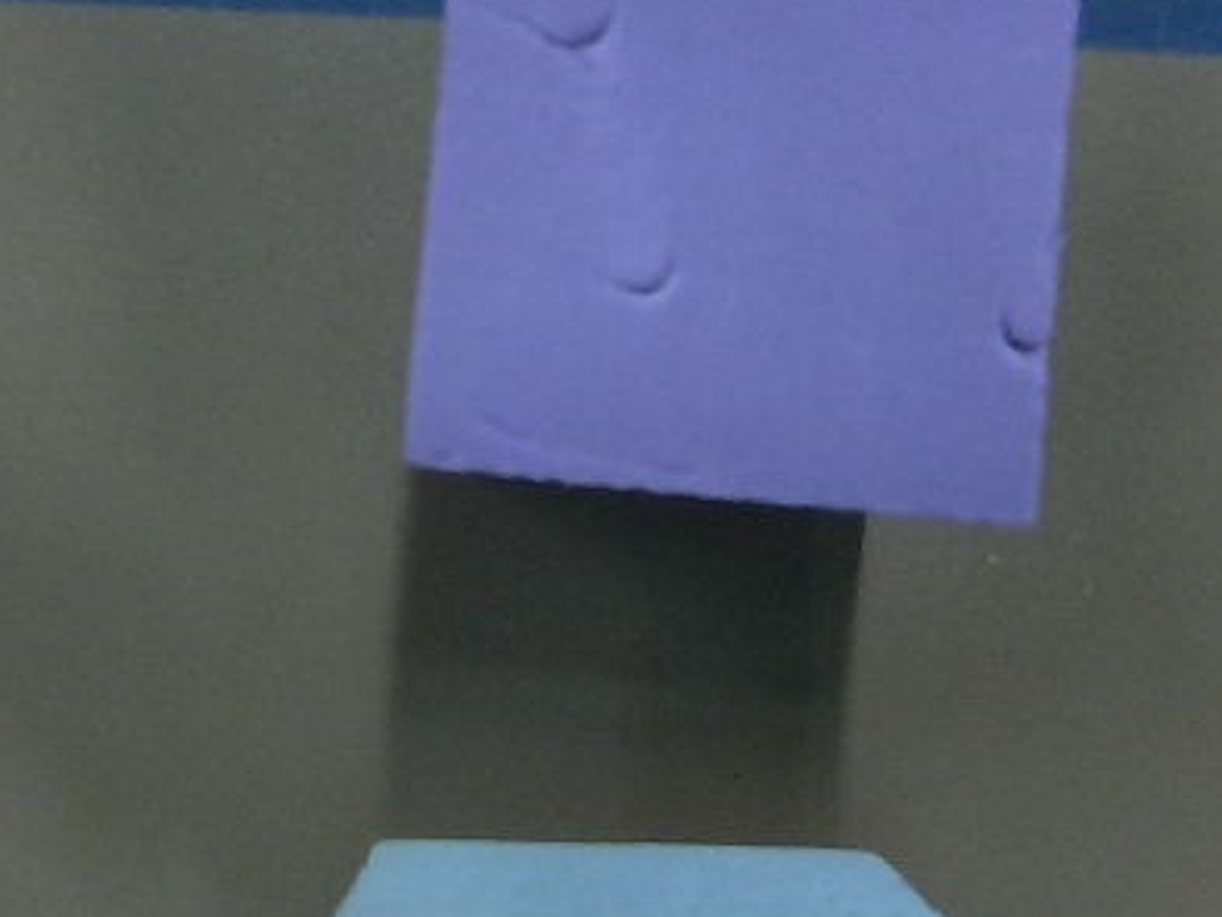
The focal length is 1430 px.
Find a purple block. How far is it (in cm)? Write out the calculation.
Location: (754, 122)
Edge pixels: (438, 157), (1057, 216)
Size in the image = √((1057 − 438)² + (216 − 157)²) = 622 px
Real size ≈ 5.9 cm
Distance = focal length × real size ÷ size in the image = 1430 × 5.9 ÷ 622 = 13.6 cm
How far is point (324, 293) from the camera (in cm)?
19.5
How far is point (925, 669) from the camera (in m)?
0.197
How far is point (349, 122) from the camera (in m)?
0.195
